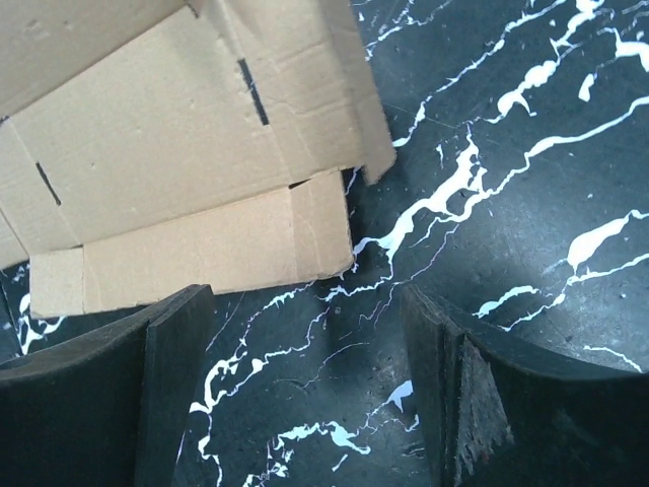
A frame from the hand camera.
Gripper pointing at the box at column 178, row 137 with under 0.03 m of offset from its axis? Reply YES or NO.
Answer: NO
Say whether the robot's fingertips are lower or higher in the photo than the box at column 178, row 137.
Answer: lower
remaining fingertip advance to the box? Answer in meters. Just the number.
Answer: 0.092
